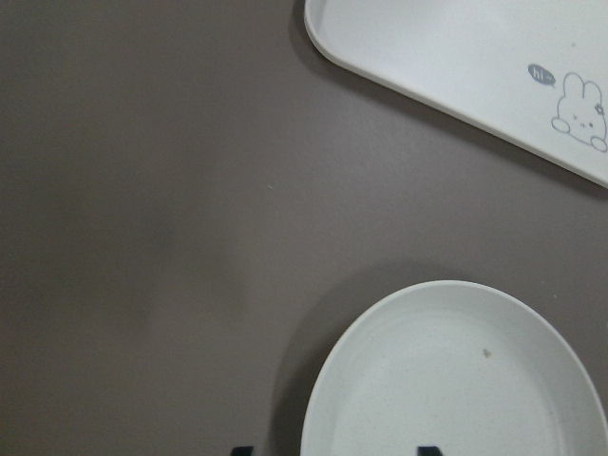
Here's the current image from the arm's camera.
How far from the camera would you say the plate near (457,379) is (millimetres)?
319 millimetres
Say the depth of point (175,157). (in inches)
12.2 inches
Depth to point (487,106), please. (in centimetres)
37.8 centimetres
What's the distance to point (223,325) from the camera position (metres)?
0.294 metres
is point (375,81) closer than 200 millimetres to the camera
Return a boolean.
false
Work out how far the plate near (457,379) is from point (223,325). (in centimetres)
17.2 centimetres
